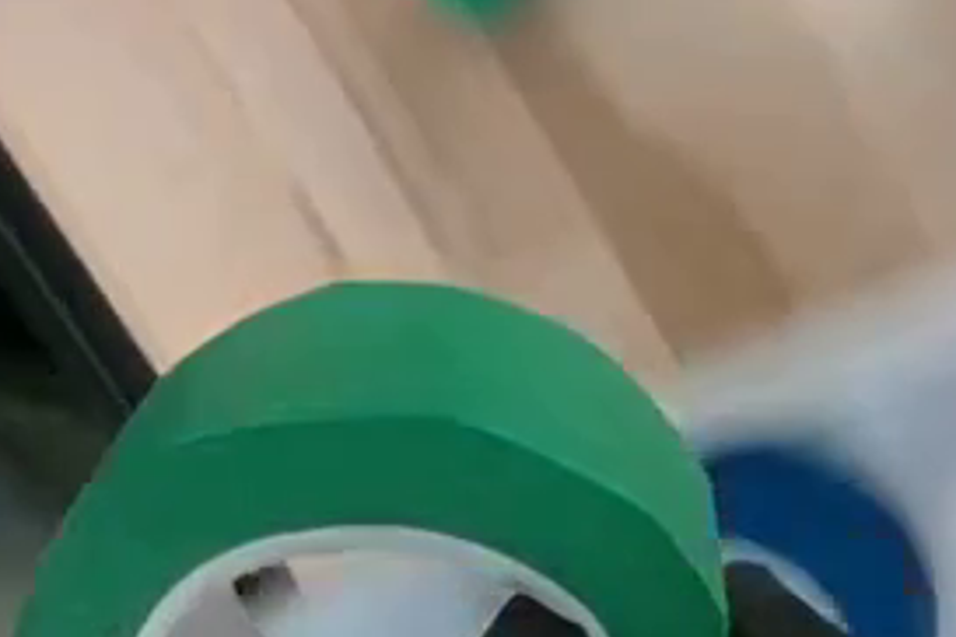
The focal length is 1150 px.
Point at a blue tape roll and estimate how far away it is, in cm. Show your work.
Position in the image: (796, 509)
Edge pixels: (711, 452), (938, 622)
Size in the image = sqrt((938 - 711)^2 + (622 - 452)^2) = 284 px
Physical size ≈ 4.8 cm
Depth = focal length * physical size / size in the image = 1150 * 4.8 / 284 = 19.4 cm
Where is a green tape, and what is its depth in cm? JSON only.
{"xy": [393, 407], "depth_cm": 8.5}
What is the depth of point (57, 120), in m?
0.218
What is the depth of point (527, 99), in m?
0.185
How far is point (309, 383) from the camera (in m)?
0.089
